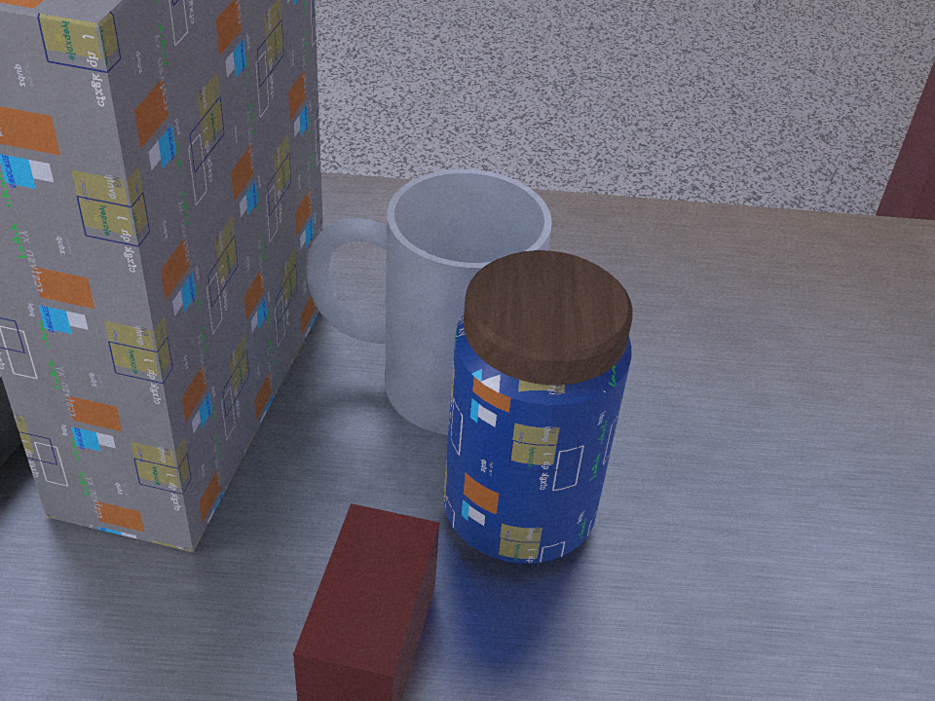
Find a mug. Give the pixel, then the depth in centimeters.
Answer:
[427, 281], 43.7 centimeters

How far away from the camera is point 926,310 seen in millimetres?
577

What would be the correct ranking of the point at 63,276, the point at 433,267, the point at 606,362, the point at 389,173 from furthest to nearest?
the point at 389,173 → the point at 433,267 → the point at 606,362 → the point at 63,276

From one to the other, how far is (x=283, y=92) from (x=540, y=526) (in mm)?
194

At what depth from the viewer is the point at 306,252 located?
504 mm

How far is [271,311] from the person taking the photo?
0.472m

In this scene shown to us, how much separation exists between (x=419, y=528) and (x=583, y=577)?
78 mm

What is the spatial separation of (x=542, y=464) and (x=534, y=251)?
0.077 meters

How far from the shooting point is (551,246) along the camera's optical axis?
0.597 meters

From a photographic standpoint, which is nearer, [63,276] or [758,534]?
[63,276]

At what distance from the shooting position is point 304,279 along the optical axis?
1.674 ft

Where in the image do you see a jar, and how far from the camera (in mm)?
(535, 403), 376 mm

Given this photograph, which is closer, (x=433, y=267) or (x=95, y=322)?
(x=95, y=322)

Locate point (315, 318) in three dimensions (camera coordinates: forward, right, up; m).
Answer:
(0.541, -0.074, 0.015)

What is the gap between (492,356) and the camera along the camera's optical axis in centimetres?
37.4

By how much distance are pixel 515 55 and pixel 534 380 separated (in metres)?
1.698

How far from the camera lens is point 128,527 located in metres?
0.437

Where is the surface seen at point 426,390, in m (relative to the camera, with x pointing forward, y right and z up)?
(0.478, -0.018, -0.017)

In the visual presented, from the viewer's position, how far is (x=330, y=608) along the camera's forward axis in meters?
0.378
